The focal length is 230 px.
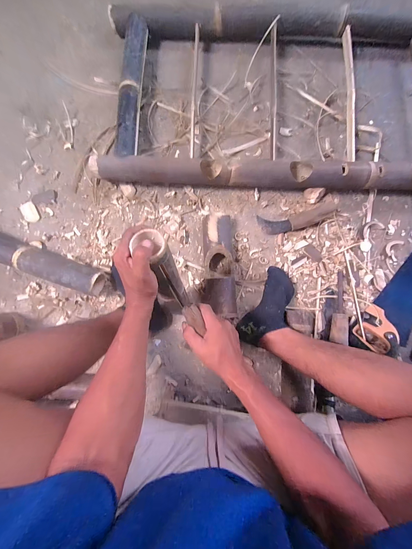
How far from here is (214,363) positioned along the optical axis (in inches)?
15.73

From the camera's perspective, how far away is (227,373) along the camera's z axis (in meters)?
0.390

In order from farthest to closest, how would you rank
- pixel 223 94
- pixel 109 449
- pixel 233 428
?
pixel 223 94
pixel 233 428
pixel 109 449

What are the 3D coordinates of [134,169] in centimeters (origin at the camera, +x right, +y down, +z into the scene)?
(-19.6, -29.1, 63.6)

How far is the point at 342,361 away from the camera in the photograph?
41.9 centimetres

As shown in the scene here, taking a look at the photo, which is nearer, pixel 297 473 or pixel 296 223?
pixel 297 473

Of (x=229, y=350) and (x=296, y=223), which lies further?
(x=296, y=223)

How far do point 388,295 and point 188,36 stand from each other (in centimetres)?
99.3

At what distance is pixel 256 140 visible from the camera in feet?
2.322

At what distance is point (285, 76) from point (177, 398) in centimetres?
101.2

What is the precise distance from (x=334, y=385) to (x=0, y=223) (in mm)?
934

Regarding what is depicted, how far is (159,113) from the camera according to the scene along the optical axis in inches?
27.81

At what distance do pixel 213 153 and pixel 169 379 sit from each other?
26.10 inches

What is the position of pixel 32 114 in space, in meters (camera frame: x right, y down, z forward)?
(-0.523, -0.482, 0.695)

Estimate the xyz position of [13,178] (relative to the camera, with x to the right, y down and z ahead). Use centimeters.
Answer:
(-56.4, -28.1, 67.6)

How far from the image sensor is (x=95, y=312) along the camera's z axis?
2.095ft

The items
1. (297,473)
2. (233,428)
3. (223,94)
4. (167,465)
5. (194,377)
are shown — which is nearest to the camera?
(297,473)

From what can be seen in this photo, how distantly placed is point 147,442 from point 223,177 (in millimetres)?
610

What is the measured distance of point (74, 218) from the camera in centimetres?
66.6

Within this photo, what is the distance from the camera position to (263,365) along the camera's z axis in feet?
2.029

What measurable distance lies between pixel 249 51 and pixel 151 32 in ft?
1.047

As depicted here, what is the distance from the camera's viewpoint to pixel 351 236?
2.204 feet
